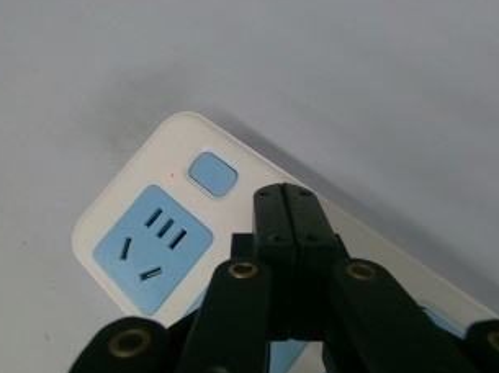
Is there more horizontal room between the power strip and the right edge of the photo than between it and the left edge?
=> yes
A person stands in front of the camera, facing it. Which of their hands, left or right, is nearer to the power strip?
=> right
